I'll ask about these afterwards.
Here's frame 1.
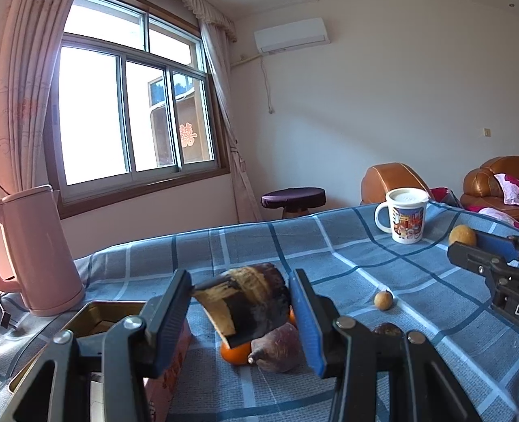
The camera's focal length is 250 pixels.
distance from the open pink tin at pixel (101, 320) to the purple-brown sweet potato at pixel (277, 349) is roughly 26 centimetres
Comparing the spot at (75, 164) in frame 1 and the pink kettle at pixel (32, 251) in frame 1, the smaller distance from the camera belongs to the pink kettle at pixel (32, 251) in frame 1.
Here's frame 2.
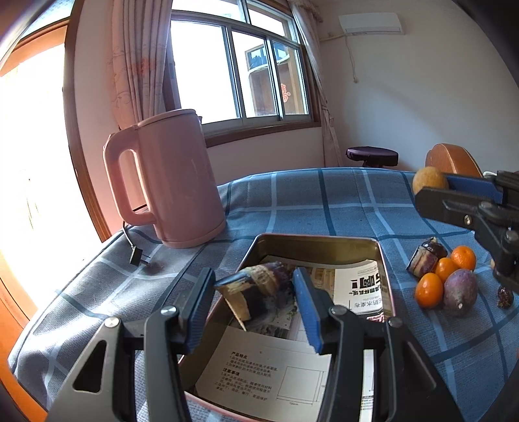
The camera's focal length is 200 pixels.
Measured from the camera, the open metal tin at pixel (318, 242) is 23 centimetres away.
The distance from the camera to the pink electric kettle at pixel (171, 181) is 29 centimetres.
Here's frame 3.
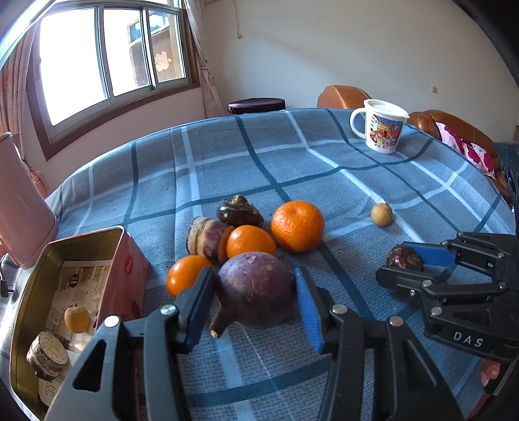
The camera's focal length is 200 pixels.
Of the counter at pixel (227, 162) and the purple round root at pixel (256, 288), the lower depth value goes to the purple round root.
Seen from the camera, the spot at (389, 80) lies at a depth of 150 centimetres.
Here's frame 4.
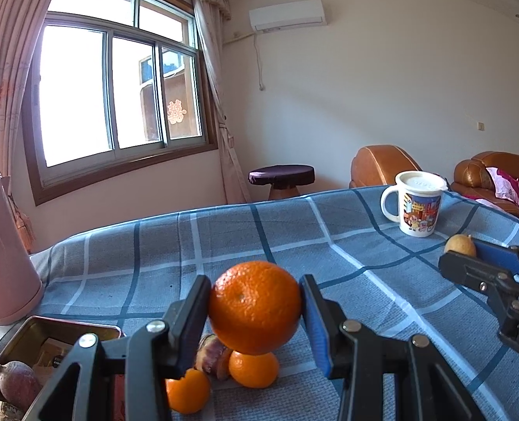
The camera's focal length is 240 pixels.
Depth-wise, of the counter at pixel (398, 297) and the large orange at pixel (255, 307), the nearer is the large orange.
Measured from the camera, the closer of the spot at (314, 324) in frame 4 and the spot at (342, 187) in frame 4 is the spot at (314, 324) in frame 4.
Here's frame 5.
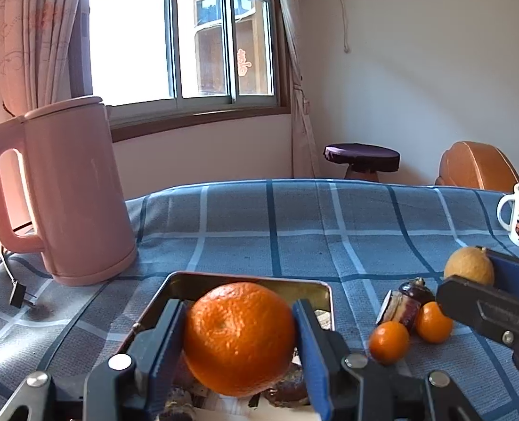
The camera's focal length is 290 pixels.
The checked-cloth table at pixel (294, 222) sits 43 centimetres from the camera.
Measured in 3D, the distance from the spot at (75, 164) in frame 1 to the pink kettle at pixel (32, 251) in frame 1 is 104 centimetres.
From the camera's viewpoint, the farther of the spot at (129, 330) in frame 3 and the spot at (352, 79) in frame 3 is the spot at (352, 79) in frame 3.
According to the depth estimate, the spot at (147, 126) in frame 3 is 127 centimetres from the camera.
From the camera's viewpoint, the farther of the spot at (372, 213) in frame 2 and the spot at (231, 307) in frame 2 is the spot at (372, 213) in frame 2.
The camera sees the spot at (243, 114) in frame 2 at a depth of 134 centimetres.
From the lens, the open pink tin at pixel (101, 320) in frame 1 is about 28 centimetres away.
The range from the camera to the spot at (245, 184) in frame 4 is 253 centimetres.
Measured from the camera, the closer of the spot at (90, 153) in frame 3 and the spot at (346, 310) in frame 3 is the spot at (346, 310) in frame 3.
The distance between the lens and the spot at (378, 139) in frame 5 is 239 centimetres.
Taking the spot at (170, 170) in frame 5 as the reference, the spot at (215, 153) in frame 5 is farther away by 28 centimetres.
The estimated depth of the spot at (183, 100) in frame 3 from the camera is 163 centimetres.
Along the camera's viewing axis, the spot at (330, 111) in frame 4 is 223 centimetres out.
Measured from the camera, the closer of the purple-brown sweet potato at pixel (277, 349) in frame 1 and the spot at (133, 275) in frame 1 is the purple-brown sweet potato at pixel (277, 349) in frame 1.
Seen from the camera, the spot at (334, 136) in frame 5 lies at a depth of 258 centimetres.
